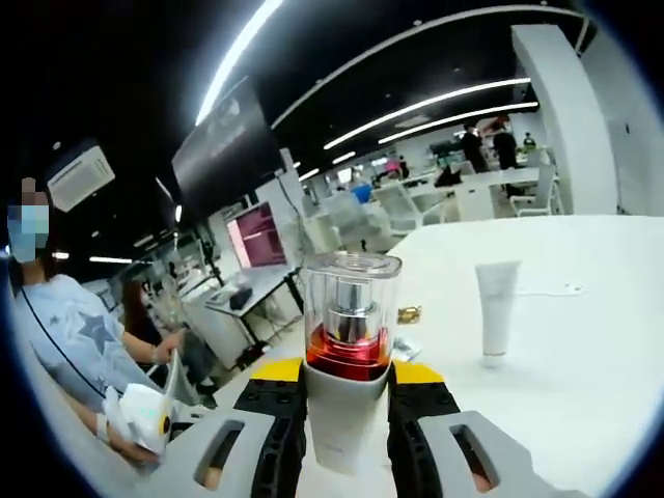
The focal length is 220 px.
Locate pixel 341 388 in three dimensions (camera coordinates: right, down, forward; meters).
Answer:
(-0.002, 0.055, 0.083)

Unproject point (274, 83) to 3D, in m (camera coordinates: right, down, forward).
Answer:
(-0.922, -2.286, 2.043)

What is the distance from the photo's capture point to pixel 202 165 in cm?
62.5

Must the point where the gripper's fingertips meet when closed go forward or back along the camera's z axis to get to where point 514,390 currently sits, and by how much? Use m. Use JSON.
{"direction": "forward", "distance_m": 0.082}

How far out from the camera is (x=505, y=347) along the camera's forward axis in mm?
247

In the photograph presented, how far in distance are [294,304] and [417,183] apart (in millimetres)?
2469

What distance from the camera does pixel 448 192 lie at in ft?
6.927

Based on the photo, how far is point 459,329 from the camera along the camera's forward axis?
387 millimetres

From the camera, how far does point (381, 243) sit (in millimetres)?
2639

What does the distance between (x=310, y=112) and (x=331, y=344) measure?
425.0 cm

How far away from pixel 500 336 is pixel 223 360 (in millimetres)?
2006

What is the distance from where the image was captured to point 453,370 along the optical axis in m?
0.303

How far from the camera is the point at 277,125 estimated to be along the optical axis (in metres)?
3.219

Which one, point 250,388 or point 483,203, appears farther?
point 483,203

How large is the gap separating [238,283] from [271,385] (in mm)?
762

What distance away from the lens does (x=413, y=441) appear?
0.150 ft

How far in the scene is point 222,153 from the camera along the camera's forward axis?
0.565 meters

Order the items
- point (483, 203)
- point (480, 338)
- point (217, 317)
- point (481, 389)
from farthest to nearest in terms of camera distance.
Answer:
point (483, 203) → point (217, 317) → point (480, 338) → point (481, 389)

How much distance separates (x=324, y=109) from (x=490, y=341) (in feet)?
13.790

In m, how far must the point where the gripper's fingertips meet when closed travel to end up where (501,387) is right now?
0.280

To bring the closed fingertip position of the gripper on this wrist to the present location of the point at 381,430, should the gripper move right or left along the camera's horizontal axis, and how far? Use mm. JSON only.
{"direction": "right", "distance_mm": 41}

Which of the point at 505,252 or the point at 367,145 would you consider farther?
the point at 367,145

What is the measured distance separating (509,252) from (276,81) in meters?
3.035

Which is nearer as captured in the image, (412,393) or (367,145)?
(412,393)

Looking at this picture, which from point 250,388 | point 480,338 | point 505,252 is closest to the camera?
point 250,388

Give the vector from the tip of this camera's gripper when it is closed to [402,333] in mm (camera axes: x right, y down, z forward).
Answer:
(110, 102, 318)

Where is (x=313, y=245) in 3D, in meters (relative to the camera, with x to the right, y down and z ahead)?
(-0.573, -0.268, 3.922)
